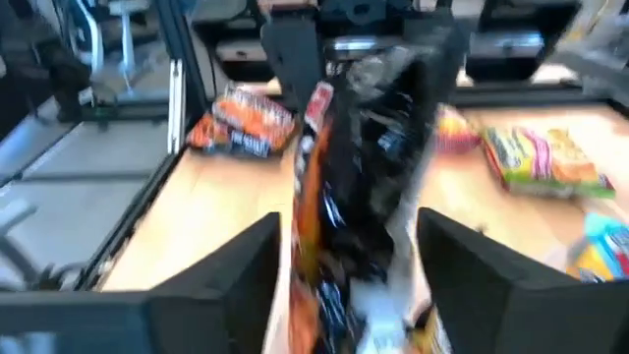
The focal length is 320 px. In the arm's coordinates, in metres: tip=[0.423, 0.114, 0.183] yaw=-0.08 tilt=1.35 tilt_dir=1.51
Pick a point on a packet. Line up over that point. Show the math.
Packet: at (541, 165)
Going straight down, the gripper lands at: (344, 229)
Offset right in the picture ~ 0.249 m
Offset up in the picture ~ 0.239 m
Picture right, in the arm's axes = (cos(yaw), sin(yaw)) = (cos(-0.08), sin(-0.08)) = (0.997, -0.080)
Picture up, in the arm's axes = (-sin(yaw), cos(yaw)) = (0.080, 0.997)
Move = offset right * picture right + offset up * picture up = 0.249 * (0.997, -0.080) + 0.239 * (0.080, 0.997) = (0.267, 0.218) m
New position = tip + move = (0.423, 0.114) + (0.267, 0.218) = (0.690, 0.332) m
Length of the move = sqrt(0.267**2 + 0.218**2) = 0.345 m
Lined up before the move (within 0.02 m)? 0.345 >= 0.02, so no
